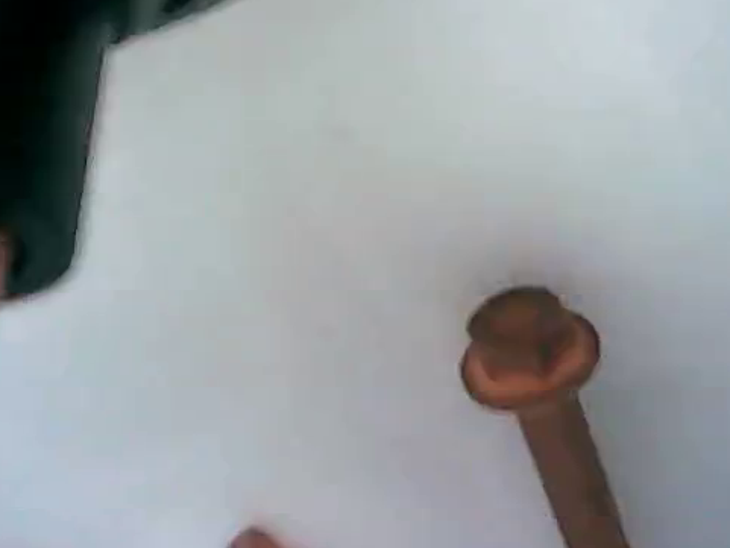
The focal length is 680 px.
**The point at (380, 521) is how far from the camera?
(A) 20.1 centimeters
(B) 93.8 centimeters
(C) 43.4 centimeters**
A

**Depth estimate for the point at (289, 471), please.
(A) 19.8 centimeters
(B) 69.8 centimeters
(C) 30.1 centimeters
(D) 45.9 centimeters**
A

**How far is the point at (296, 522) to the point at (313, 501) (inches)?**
0.3 inches.

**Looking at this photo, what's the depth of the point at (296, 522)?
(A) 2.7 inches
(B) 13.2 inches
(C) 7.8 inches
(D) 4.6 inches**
C

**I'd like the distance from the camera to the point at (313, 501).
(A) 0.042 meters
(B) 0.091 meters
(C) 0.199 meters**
C

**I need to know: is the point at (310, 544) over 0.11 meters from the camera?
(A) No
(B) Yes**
B

